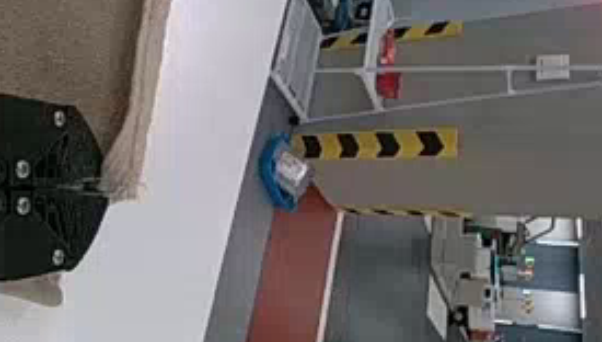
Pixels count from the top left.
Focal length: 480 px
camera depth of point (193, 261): 0.39 m.
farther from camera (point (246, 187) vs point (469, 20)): Point (469, 20).
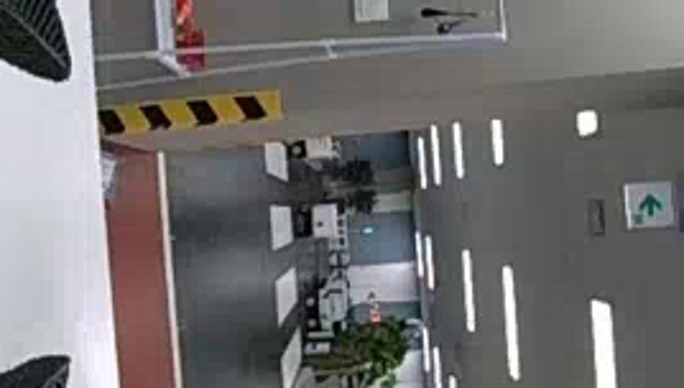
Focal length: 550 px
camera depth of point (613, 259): 3.78 m.
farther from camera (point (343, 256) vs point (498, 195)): Point (343, 256).
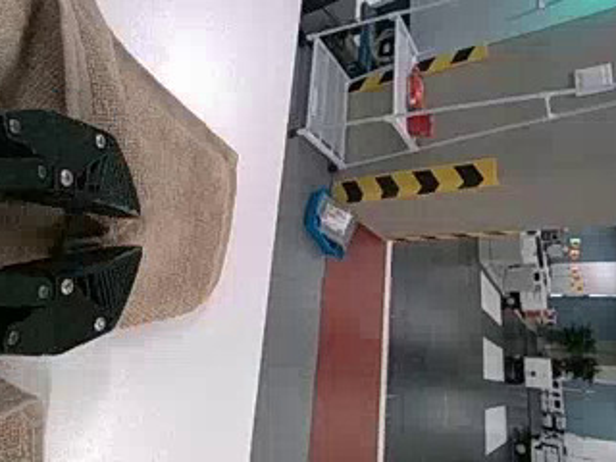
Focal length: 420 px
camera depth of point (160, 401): 0.25 m.
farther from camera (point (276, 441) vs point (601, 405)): Point (601, 405).
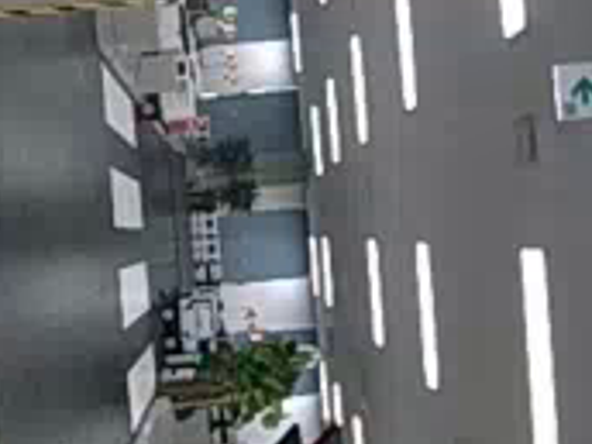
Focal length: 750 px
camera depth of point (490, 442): 5.23 m.
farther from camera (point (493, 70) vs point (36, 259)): Point (493, 70).
